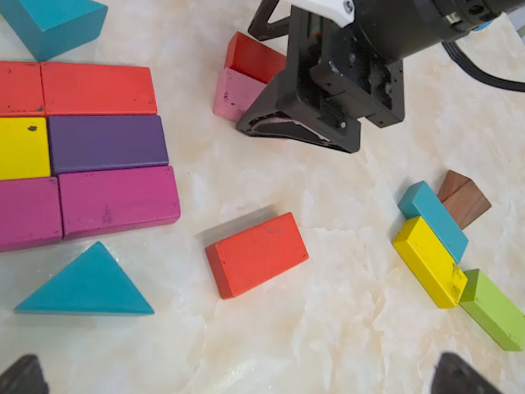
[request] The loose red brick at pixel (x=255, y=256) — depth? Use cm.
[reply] 23.2 centimetres
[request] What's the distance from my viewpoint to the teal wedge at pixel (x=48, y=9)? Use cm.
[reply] 20.8 centimetres
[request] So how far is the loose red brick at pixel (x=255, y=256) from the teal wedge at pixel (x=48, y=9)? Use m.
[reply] 0.169 metres
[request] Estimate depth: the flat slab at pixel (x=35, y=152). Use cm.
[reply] 19.5 centimetres
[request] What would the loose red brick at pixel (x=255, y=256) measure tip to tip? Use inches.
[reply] 2.4 inches
